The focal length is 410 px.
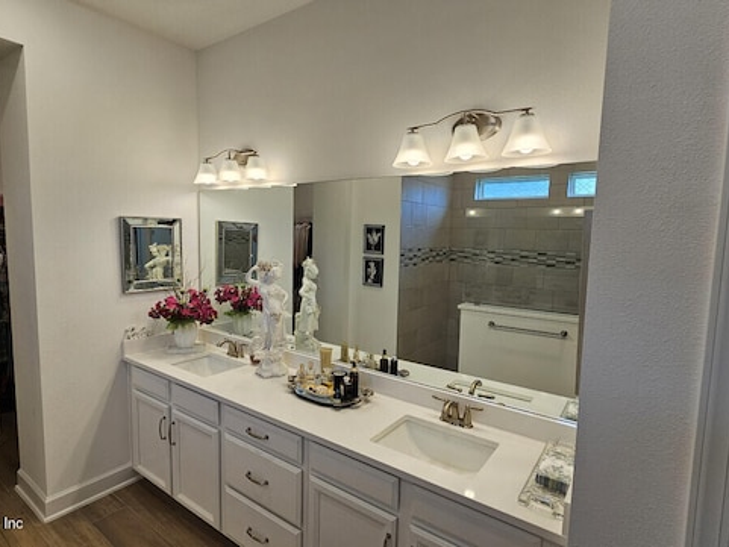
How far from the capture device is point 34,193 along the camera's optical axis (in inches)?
85.8

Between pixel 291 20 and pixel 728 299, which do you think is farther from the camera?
pixel 291 20

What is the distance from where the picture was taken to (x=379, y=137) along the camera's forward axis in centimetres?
204

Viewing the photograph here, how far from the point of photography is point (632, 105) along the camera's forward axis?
2.14 ft

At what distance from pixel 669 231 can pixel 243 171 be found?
7.92 ft

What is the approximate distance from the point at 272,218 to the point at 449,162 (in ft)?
4.06

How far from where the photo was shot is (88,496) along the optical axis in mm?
2483

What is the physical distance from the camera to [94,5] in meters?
2.31

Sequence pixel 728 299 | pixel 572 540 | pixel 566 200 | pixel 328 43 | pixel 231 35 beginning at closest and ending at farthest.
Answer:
pixel 728 299
pixel 572 540
pixel 566 200
pixel 328 43
pixel 231 35

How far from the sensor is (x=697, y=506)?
0.62 m

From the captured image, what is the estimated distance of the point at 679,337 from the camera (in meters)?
0.63

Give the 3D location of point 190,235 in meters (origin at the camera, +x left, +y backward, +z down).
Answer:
(1.23, -2.89, -0.27)

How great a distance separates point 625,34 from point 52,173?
8.72 ft

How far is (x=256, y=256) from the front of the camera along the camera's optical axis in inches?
106

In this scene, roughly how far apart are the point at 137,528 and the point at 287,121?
2.45 meters

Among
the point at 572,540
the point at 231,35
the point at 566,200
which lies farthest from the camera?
the point at 231,35

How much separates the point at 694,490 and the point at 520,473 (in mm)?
812

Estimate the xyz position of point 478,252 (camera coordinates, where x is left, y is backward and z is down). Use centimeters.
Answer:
(-50, -179, -9)

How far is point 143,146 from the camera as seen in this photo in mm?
2611

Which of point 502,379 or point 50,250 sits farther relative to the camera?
point 50,250

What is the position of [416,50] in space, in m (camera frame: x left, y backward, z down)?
(-0.24, -1.88, -1.03)

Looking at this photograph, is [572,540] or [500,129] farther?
[500,129]

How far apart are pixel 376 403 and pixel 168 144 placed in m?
2.18
